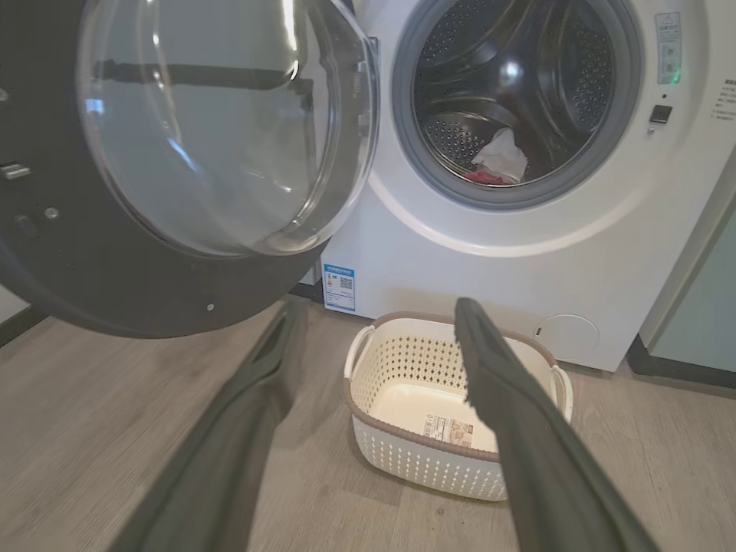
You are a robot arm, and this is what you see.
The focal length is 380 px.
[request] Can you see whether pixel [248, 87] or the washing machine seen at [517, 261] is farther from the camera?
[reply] The washing machine seen at [517, 261].
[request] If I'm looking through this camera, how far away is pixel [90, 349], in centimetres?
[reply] 83.0 cm.
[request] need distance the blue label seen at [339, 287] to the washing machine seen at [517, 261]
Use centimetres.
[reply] 36.7 cm.
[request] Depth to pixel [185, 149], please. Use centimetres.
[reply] 31.7 cm.
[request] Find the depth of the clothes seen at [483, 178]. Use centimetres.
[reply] 58.3 cm.
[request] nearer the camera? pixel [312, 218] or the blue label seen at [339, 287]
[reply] Pixel [312, 218].
